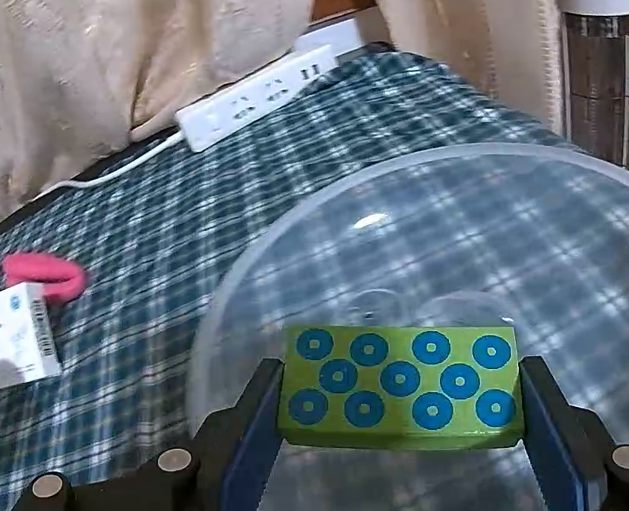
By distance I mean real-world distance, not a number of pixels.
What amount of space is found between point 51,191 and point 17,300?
36.6 cm

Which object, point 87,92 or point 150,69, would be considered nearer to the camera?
point 87,92

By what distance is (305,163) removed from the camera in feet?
1.188

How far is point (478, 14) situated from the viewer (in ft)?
1.515

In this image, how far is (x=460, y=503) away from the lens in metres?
0.141

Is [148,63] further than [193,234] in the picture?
Yes

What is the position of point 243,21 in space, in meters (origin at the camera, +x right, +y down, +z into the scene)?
(-0.075, -0.217, 0.401)

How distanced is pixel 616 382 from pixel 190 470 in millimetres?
155

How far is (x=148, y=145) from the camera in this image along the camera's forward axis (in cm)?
53.5

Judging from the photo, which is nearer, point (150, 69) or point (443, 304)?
point (443, 304)

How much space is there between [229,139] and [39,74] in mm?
234

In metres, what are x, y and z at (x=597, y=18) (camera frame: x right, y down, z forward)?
(0.318, -0.281, 0.421)

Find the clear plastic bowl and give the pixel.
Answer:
(593, 258)

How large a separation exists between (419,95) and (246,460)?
14.89 inches

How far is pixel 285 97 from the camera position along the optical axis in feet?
1.582

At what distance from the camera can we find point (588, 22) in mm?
430

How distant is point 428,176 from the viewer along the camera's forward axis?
25.6 cm

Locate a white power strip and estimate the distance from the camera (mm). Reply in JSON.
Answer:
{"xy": [259, 99], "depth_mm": 472}

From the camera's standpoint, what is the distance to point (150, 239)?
0.362m
